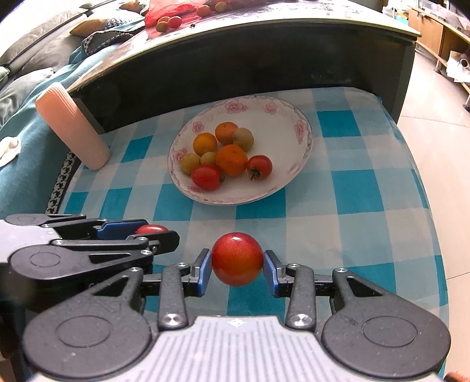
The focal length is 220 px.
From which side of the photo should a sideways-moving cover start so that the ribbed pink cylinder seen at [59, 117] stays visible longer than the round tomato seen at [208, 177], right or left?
Right
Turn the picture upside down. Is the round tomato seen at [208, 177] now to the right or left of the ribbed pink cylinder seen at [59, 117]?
Left
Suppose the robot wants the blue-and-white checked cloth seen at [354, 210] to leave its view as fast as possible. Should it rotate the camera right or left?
Left
